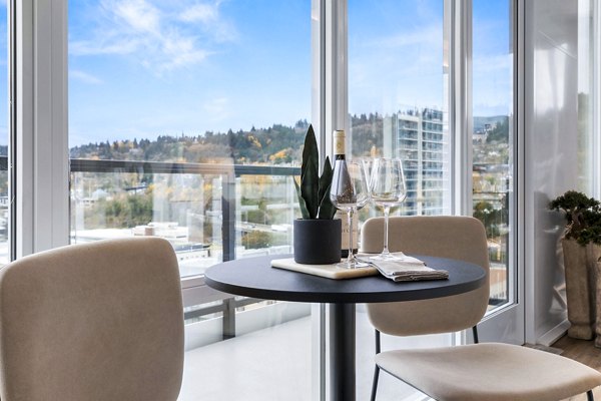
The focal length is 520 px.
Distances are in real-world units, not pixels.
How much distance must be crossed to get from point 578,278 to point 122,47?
3.02 m

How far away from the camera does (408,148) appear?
238 centimetres

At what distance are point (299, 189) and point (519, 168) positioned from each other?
7.51 feet

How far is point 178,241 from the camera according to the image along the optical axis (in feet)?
5.17

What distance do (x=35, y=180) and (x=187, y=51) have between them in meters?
0.63

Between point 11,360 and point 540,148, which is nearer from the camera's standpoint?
point 11,360

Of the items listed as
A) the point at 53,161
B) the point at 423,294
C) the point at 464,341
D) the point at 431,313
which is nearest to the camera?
the point at 423,294

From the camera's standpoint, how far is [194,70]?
1.62 meters

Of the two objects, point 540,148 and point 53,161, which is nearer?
point 53,161

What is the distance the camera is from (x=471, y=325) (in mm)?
1770

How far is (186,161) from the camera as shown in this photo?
62.6 inches

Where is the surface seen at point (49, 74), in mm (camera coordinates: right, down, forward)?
(-588, -295, 1218)

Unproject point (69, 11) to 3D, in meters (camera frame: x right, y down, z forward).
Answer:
(-0.57, -0.47, 1.28)

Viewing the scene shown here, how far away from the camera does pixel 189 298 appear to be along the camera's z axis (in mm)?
1570

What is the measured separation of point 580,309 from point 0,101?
3.35 m

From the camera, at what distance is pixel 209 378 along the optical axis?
5.42ft

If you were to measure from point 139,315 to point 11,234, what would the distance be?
0.42 m

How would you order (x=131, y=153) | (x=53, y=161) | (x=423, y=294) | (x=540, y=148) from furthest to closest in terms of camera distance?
(x=540, y=148) > (x=131, y=153) > (x=53, y=161) > (x=423, y=294)

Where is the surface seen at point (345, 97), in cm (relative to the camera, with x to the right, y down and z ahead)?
(17, -39, 199)

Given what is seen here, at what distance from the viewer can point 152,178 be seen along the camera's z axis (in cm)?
150

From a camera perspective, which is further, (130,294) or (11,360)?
(130,294)

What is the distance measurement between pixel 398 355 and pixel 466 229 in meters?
0.52

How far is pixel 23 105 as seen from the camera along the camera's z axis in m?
1.18
